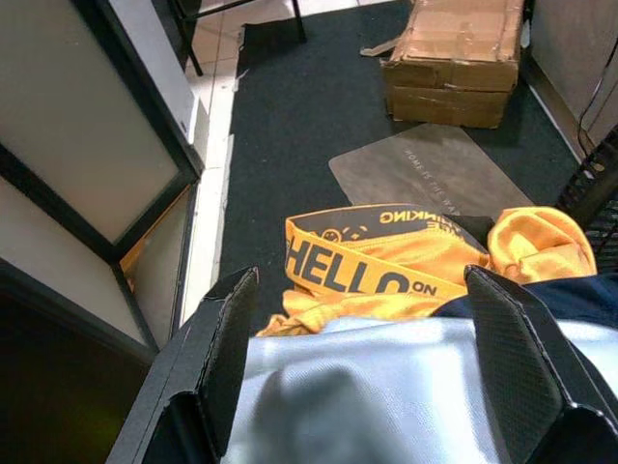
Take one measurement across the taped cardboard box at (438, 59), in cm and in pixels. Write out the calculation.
Actual span: about 26.5 cm
Edge pixels: (392, 56), (518, 65)
Span in the image = sqrt((518 - 392)^2 + (65 - 56)^2) = 126 px
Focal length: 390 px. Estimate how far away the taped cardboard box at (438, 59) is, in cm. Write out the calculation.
Depth = focal length * actual span / span in the image = 390 * 26.5 / 126 = 82.0 cm
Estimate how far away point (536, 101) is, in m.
0.976
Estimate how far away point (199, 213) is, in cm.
96.1
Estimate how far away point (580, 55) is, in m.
0.803
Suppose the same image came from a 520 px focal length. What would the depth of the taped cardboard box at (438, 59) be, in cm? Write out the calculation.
Depth = focal length * actual span / span in the image = 520 * 26.5 / 126 = 109.4 cm
